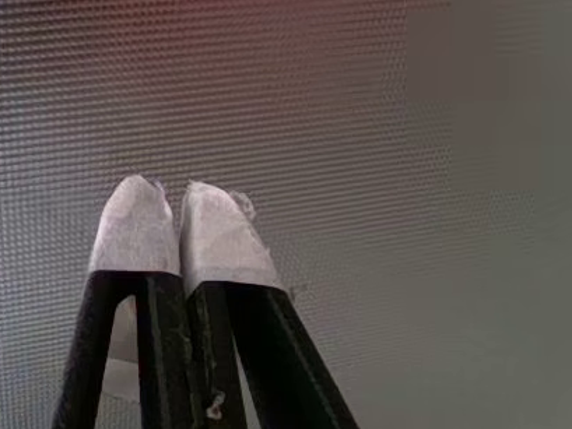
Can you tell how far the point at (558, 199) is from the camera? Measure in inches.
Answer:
I'd say 15.5 inches.
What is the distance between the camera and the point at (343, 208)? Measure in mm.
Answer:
Somewhere near 354 millimetres.
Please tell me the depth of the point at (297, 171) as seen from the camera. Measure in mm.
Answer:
I'd estimate 336 millimetres.
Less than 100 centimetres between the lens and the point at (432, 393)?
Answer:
Yes
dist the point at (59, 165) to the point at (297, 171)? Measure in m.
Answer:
Close to 0.088 metres.
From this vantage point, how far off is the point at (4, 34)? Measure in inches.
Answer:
Roughly 10.4 inches.
